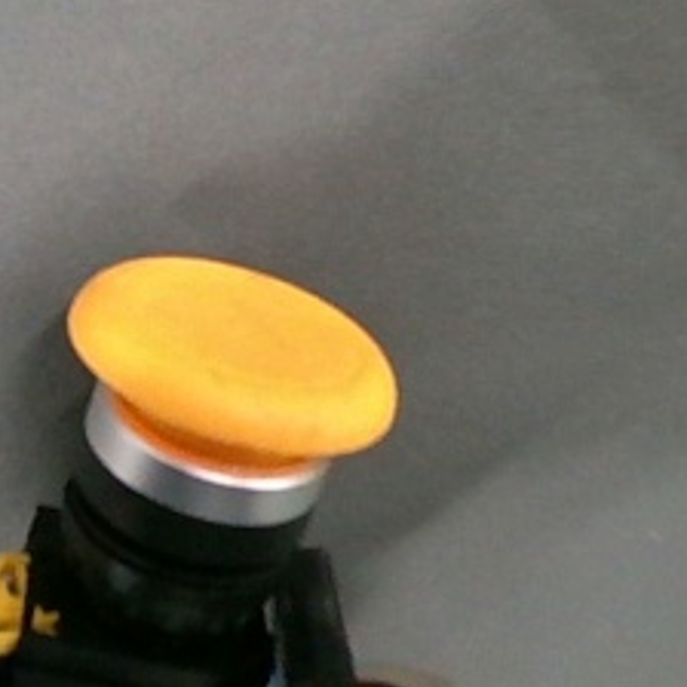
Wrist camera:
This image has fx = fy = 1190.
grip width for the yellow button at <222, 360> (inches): 1.5
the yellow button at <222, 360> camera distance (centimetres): 13.4
